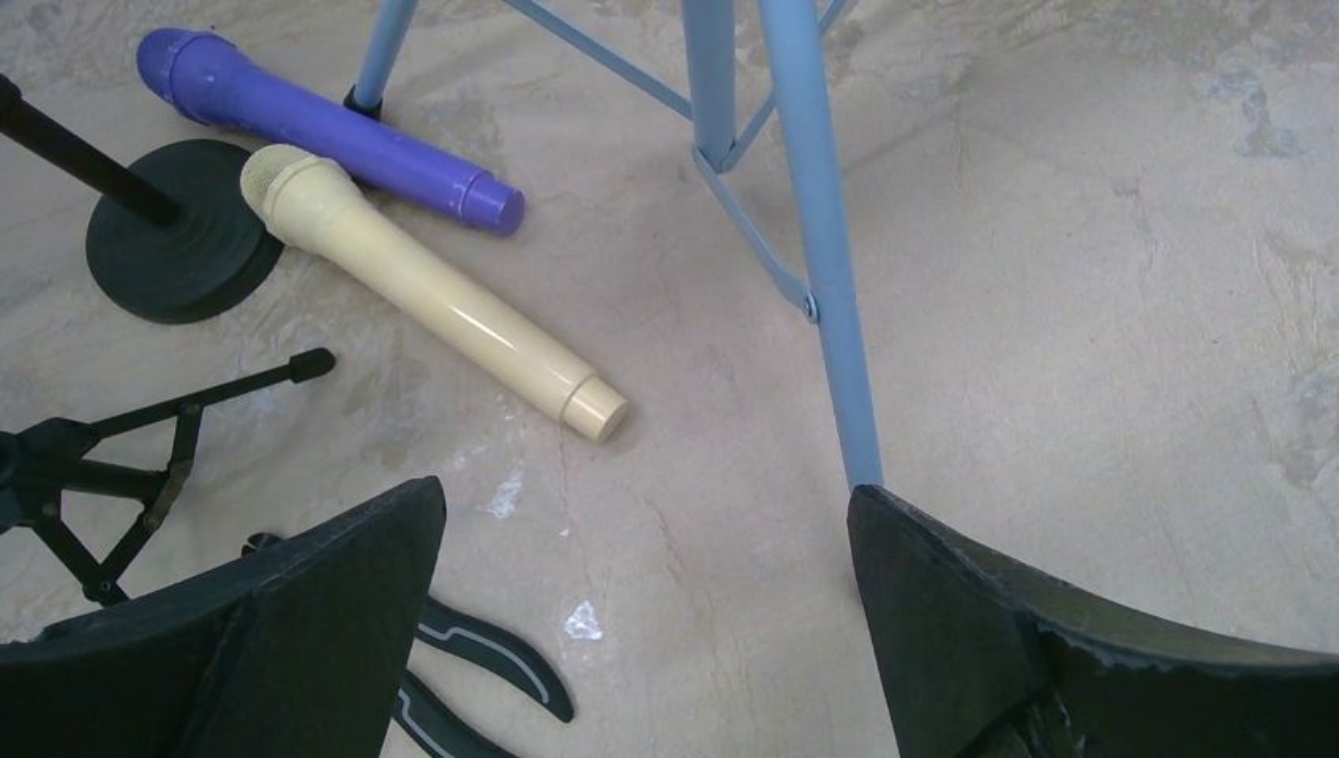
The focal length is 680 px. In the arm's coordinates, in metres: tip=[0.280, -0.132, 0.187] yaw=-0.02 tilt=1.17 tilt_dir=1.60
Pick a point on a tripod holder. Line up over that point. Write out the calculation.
Tripod holder: pixel (43, 466)
Going straight down, the gripper lands at: (701, 557)
Gap right in the picture ≈ -0.251 m
Gap up in the picture ≈ 0.026 m
Picture right, in the arm's axes = (cos(yaw), sin(yaw)) = (cos(-0.02), sin(-0.02)) = (1.000, -0.020)
Picture up, in the arm's axes = (-sin(yaw), cos(yaw)) = (0.020, 1.000)
Move = gap right * picture right + gap up * picture up = -0.251 * (1.000, -0.020) + 0.026 * (0.020, 1.000) = (-0.250, 0.031) m
New position = tip + move = (0.280, -0.132) + (-0.250, 0.031) = (0.030, -0.101) m
Length of the move = sqrt((-0.250)^2 + 0.031^2) = 0.252 m
Lined up before the move (within 0.02 m)? 0.252 >= 0.02, so no
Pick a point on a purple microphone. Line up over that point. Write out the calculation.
Purple microphone: pixel (198, 71)
Going straight down, the gripper lands at: (701, 557)
Gap right in the picture ≈ -0.270 m
Gap up in the picture ≈ 0.251 m
Picture right, in the arm's axes = (cos(yaw), sin(yaw)) = (cos(-0.02), sin(-0.02)) = (1.000, -0.020)
Picture up, in the arm's axes = (-sin(yaw), cos(yaw)) = (0.020, 1.000)
Move = gap right * picture right + gap up * picture up = -0.270 * (1.000, -0.020) + 0.251 * (0.020, 1.000) = (-0.265, 0.256) m
New position = tip + move = (0.280, -0.132) + (-0.265, 0.256) = (0.015, 0.124) m
Length of the move = sqrt((-0.265)^2 + 0.256^2) = 0.368 m
Lined up before the move (within 0.02 m)? 0.368 >= 0.02, so no
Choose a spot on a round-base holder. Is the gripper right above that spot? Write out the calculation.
Round-base holder: pixel (179, 272)
Going straight down, the gripper lands at: (701, 557)
Gap right in the picture ≈ -0.279 m
Gap up in the picture ≈ 0.144 m
Picture right, in the arm's axes = (cos(yaw), sin(yaw)) = (cos(-0.02), sin(-0.02)) = (1.000, -0.020)
Picture up, in the arm's axes = (-sin(yaw), cos(yaw)) = (0.020, 1.000)
Move = gap right * picture right + gap up * picture up = -0.279 * (1.000, -0.020) + 0.144 * (0.020, 1.000) = (-0.276, 0.150) m
New position = tip + move = (0.280, -0.132) + (-0.276, 0.150) = (0.004, 0.018) m
Length of the move = sqrt((-0.276)^2 + 0.150^2) = 0.314 m
Lined up (within 0.02 m)? 0.314 >= 0.02, so no
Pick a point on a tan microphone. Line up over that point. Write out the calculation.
Tan microphone: pixel (299, 190)
Going straight down, the gripper lands at: (701, 557)
Gap right in the picture ≈ -0.199 m
Gap up in the picture ≈ 0.173 m
Picture right, in the arm's axes = (cos(yaw), sin(yaw)) = (cos(-0.02), sin(-0.02)) = (1.000, -0.020)
Picture up, in the arm's axes = (-sin(yaw), cos(yaw)) = (0.020, 1.000)
Move = gap right * picture right + gap up * picture up = -0.199 * (1.000, -0.020) + 0.173 * (0.020, 1.000) = (-0.196, 0.177) m
New position = tip + move = (0.280, -0.132) + (-0.196, 0.177) = (0.084, 0.045) m
Length of the move = sqrt((-0.196)^2 + 0.177^2) = 0.264 m
Lined up before the move (within 0.02 m)? 0.264 >= 0.02, so no
